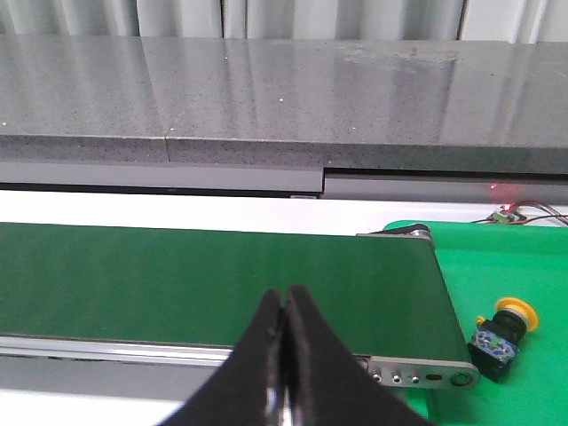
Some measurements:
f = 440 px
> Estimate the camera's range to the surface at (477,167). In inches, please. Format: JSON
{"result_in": 23.4}
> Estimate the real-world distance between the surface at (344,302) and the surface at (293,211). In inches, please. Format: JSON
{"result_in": 10.1}
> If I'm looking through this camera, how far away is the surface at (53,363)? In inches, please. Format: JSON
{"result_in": 16.1}
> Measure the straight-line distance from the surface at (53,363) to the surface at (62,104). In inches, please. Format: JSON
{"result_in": 17.8}
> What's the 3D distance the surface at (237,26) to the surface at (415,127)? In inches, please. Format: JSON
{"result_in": 25.2}
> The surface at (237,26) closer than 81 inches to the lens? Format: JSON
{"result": true}
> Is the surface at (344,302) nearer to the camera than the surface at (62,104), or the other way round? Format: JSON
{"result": "surface at (344,302)"}
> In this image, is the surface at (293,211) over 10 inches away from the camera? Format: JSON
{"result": true}
